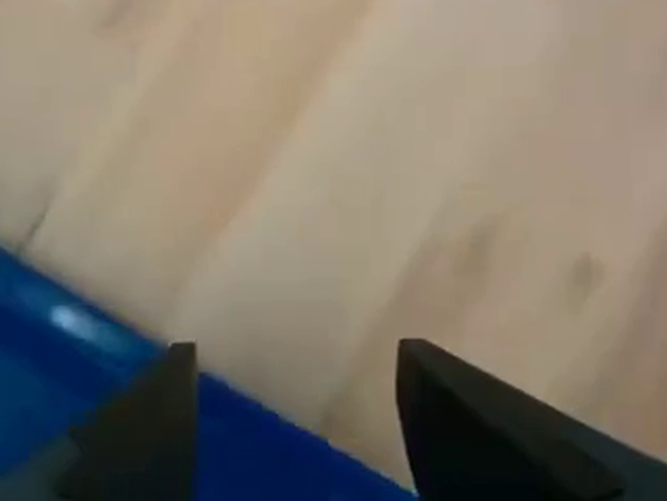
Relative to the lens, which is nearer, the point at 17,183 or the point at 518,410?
the point at 518,410

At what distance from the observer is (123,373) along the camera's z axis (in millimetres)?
148

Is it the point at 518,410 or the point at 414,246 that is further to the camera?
the point at 414,246

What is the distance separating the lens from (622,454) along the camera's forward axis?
2.86 inches

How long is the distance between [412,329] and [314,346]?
23 millimetres

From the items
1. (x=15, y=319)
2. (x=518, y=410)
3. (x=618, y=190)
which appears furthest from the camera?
(x=618, y=190)

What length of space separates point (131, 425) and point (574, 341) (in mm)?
121

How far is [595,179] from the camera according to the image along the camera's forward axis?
17.1 cm

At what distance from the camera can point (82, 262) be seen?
15.0cm

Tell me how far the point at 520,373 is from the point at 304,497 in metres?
0.06

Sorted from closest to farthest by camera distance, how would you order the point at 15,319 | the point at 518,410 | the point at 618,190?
the point at 518,410 < the point at 15,319 < the point at 618,190

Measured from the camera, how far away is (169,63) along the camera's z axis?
0.518 feet

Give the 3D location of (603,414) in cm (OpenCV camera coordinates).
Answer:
(6.1, 3.8, 16.5)

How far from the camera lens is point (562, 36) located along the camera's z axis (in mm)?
174

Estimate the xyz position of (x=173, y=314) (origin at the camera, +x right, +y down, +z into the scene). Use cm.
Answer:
(-3.7, 1.5, 15.2)

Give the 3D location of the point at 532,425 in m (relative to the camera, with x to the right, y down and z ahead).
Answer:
(0.022, 0.019, 0.078)

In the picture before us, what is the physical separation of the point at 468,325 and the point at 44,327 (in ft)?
0.32

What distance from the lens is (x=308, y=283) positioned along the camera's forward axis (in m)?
0.16

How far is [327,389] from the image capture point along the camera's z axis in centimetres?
15.6

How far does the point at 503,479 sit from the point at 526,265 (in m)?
0.10

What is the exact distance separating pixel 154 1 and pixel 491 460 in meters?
0.13

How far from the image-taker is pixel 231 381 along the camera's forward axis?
0.15 meters

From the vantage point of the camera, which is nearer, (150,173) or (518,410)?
(518,410)
